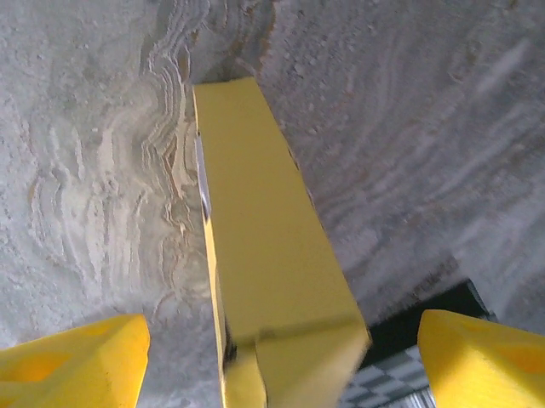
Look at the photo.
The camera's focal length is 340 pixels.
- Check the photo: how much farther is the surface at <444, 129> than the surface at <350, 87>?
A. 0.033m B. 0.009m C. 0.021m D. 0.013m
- A
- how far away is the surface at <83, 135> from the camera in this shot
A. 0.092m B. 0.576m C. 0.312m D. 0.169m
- D
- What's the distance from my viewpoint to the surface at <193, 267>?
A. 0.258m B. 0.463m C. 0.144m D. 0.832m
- A
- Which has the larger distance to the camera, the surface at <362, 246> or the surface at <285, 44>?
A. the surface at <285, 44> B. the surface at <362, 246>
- B
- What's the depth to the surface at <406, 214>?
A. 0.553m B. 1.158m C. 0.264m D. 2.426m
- C
